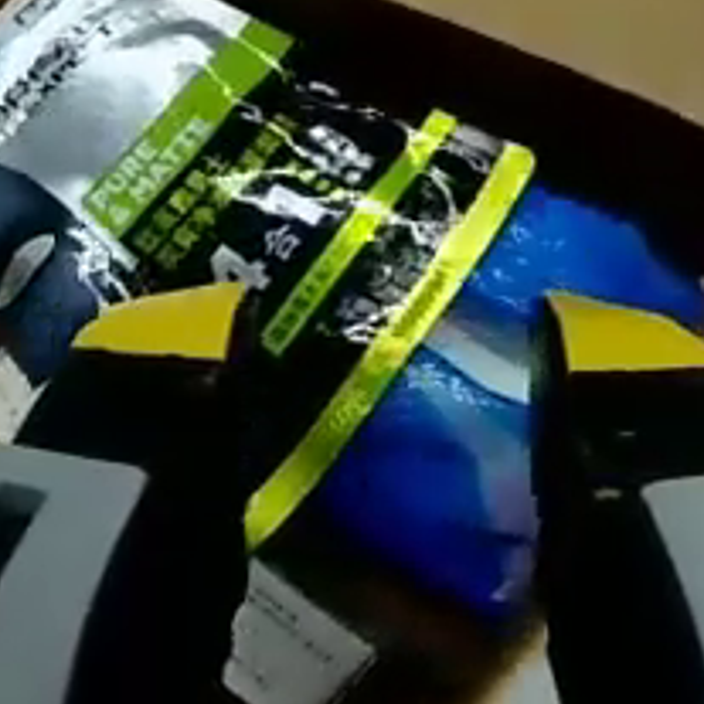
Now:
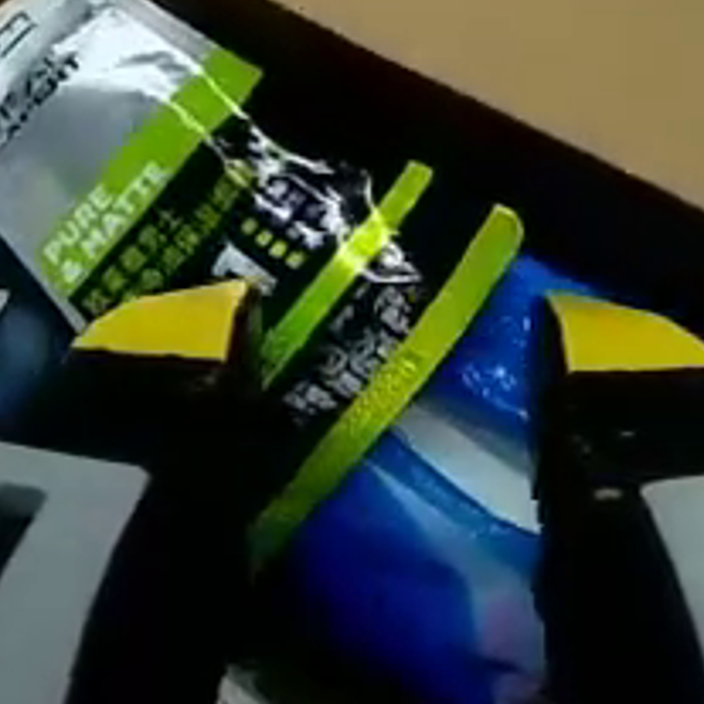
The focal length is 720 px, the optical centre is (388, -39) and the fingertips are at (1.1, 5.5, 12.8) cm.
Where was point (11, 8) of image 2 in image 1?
out of view
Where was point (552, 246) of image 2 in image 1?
[560, 170]
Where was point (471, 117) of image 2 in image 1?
[485, 54]
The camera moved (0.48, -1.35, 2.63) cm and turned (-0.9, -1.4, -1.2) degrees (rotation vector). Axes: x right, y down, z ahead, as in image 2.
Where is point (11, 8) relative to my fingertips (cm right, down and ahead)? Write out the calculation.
Same point in image 1: out of view, so can't triangulate
Depth by eye ~ 24.3 cm
Right of the camera ~ -14.1 cm
Down from the camera ~ 1.7 cm
Offset = (right, down, depth) - fingertips = (-14.1, 1.7, 24.3) - (1.1, 5.5, 12.8) = (-15.2, -3.8, 11.5) cm
Would closing now pinch that exact spot? no
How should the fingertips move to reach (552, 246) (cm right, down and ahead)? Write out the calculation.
Same point in image 1: (560, 170)
Lens distortion: too large to triangulate
Depth by eye ~ 14.0 cm
Right of the camera ~ 3.4 cm
Down from the camera ~ 6.0 cm
Offset = (right, down, depth) - fingertips = (3.4, 6.0, 14.0) - (1.1, 5.5, 12.8) = (2.3, 0.5, 1.2) cm
Would closing now pinch that exact spot? maybe
